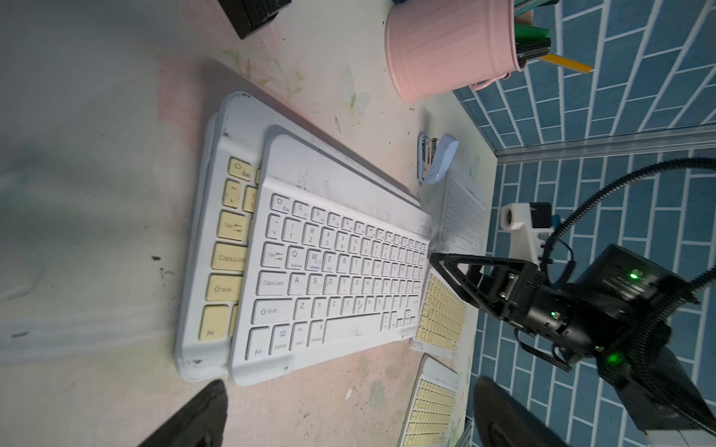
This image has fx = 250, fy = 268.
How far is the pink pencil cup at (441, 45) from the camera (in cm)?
21.9
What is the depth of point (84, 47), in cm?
10.7
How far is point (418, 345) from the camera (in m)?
0.391
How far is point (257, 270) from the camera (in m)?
0.151
